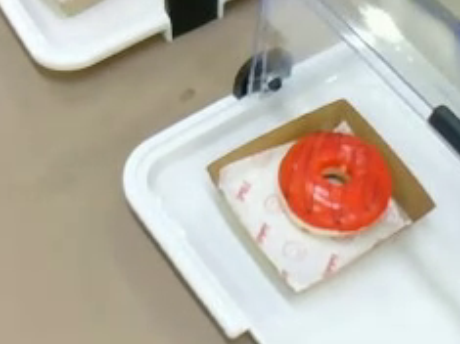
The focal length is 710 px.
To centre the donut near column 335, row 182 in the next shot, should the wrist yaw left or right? Right.
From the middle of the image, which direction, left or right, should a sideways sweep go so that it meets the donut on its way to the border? Right.
